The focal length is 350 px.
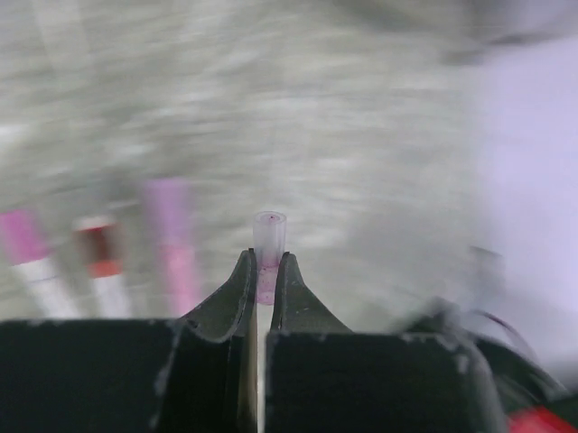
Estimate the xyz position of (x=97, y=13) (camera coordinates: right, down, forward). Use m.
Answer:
(-0.124, -0.134, 0.228)

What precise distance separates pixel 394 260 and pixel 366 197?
0.375ft

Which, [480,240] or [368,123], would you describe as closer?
[368,123]

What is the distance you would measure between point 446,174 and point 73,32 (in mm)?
544

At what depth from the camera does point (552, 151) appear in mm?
568

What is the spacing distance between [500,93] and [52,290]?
68.8 cm

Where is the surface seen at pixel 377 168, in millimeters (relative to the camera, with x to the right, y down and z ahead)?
(114, -65, 451)

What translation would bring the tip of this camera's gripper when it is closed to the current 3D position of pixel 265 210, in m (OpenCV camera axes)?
(-0.015, -0.025, 0.185)

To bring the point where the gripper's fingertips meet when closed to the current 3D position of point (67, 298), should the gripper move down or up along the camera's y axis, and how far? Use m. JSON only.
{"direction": "down", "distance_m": 0.034}

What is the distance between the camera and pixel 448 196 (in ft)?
1.962

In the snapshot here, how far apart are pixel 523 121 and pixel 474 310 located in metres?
0.378

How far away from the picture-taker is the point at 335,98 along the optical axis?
1.272 ft

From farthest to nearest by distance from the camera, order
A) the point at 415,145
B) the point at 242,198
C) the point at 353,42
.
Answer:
1. the point at 415,145
2. the point at 353,42
3. the point at 242,198

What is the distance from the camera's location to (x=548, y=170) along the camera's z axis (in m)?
0.579

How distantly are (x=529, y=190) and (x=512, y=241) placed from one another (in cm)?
10.1

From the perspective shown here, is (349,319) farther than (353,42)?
Yes

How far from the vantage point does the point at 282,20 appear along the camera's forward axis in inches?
13.00

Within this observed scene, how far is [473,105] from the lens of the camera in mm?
634

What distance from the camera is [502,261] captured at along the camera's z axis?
67.4 cm

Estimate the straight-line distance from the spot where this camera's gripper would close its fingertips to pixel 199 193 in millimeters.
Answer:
158

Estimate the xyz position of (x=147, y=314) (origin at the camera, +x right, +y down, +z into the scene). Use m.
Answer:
(-0.106, 0.072, 0.266)

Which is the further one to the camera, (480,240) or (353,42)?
(480,240)

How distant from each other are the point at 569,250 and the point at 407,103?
1.273ft

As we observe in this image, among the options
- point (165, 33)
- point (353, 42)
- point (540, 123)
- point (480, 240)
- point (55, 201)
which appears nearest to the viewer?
point (55, 201)

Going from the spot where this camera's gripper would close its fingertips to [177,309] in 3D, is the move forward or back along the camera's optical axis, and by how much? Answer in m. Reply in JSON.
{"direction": "forward", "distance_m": 0.118}

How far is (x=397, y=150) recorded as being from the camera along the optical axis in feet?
1.575

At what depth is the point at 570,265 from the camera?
0.595 m
